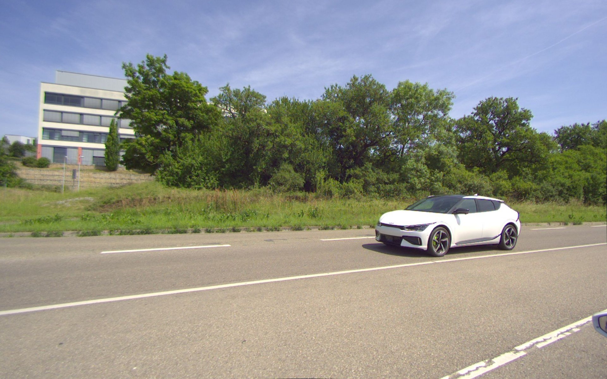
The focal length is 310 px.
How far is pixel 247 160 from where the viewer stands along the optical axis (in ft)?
91.4

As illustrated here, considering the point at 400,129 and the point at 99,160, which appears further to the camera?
the point at 99,160

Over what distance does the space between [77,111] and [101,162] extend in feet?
41.2

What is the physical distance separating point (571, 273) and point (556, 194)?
105 feet

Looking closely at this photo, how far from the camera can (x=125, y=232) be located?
417 inches

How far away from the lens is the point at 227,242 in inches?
353

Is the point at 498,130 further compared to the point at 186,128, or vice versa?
the point at 498,130

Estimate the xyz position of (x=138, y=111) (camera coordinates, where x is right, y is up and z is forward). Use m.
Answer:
(-14.30, 6.65, 26.59)

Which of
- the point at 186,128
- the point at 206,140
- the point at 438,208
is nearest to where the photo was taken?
the point at 438,208

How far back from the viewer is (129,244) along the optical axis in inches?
326

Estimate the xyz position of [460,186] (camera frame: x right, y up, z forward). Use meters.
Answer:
(13.52, 0.47, 27.29)

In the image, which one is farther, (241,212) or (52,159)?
(52,159)

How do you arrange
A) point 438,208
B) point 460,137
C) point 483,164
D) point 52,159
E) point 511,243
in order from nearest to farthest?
point 438,208
point 511,243
point 483,164
point 460,137
point 52,159

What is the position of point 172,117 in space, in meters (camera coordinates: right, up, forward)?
(-11.89, 6.37, 27.69)

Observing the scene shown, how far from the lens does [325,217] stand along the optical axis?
51.1 feet

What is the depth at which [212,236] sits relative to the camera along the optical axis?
401 inches

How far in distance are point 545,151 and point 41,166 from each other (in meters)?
84.4

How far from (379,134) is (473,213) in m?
18.0

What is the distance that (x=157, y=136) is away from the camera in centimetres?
2747

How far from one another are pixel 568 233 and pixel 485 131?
74.6ft

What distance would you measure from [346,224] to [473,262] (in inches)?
275

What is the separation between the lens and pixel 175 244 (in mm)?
8491

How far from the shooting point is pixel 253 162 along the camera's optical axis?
2730 cm
